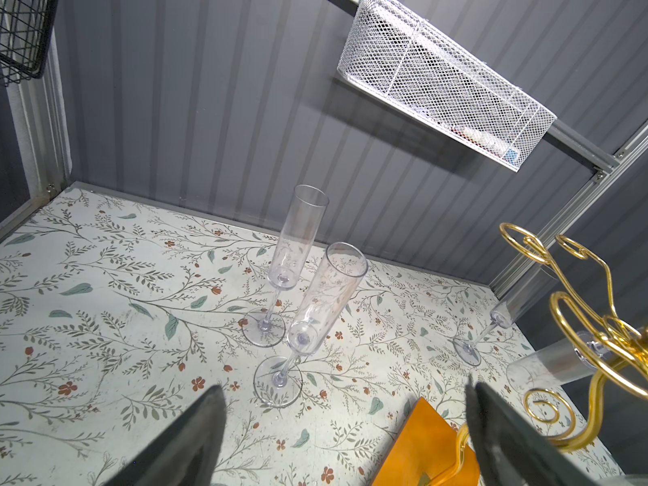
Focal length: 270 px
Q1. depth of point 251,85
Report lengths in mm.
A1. 507 mm from the camera.

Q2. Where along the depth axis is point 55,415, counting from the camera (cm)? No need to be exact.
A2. 30 cm.

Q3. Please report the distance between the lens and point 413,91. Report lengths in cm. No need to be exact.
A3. Approximately 41 cm.

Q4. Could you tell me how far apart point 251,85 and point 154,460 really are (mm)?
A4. It's about 547 mm.

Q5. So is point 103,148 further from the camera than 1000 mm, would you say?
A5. Nope.

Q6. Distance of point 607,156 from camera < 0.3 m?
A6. Nope.

